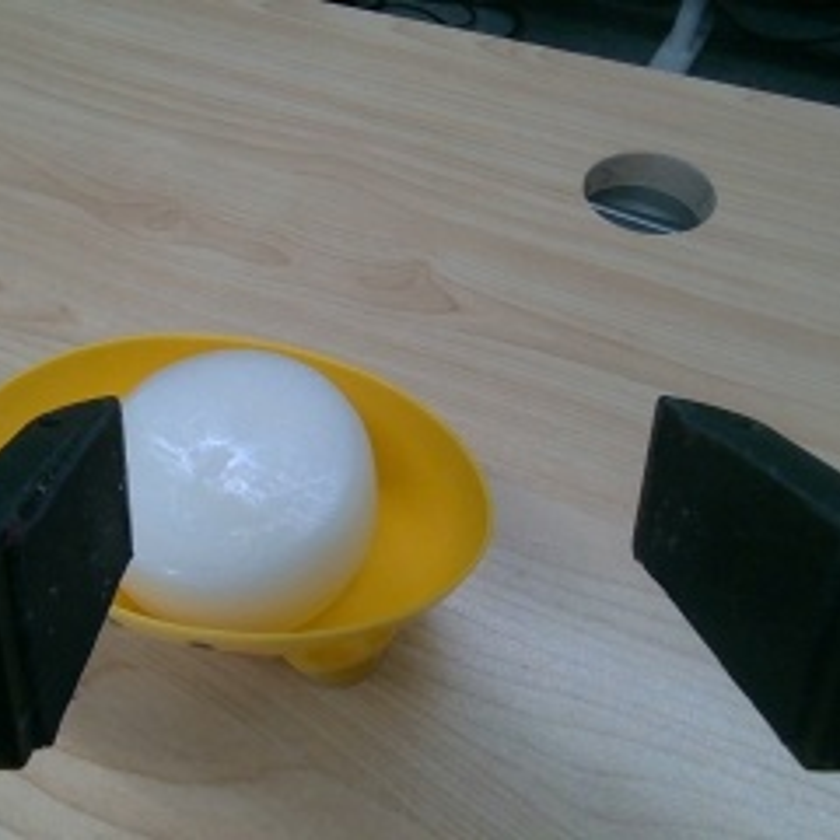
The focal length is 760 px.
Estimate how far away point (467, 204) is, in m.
0.304
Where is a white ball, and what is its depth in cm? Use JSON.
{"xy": [253, 488], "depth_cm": 16.1}
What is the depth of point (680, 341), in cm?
25.7
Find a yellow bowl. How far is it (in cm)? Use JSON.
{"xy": [432, 530], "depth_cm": 17.6}
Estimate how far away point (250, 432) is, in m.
0.169
